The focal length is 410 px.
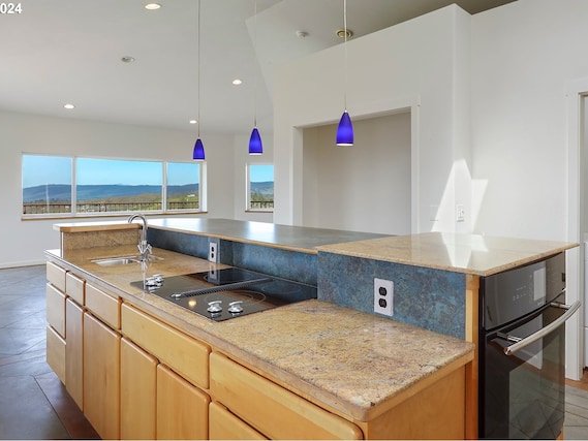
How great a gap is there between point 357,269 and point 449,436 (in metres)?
0.58

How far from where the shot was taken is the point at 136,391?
1697 millimetres

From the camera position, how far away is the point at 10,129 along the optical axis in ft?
23.0

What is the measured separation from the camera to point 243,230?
2500mm

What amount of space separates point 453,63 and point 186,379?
281cm

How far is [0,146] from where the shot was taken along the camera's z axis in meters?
6.94

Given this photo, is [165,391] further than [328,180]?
No

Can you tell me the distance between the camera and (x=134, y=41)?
447 cm

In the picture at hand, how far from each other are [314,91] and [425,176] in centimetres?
150

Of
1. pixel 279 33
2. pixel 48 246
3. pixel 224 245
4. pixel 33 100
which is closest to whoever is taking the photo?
pixel 224 245

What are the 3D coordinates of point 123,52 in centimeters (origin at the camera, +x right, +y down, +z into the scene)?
(-195, -193, 473)

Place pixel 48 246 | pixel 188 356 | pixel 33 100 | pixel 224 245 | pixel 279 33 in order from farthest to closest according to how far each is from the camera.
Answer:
pixel 48 246
pixel 33 100
pixel 279 33
pixel 224 245
pixel 188 356

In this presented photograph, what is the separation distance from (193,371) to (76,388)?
1408 millimetres

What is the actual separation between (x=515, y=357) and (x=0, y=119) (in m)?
8.20

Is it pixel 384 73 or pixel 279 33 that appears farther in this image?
pixel 279 33

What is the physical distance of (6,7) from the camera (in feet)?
11.6

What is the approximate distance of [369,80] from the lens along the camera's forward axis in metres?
3.56

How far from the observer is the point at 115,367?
1866mm

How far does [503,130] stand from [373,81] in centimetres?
115

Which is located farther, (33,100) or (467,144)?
(33,100)

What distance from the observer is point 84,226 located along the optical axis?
3.07 metres

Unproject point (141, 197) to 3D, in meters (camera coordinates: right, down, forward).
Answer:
(-3.23, -0.48, 8.74)

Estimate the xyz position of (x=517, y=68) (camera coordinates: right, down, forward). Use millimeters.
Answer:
(1636, -1113, 2941)
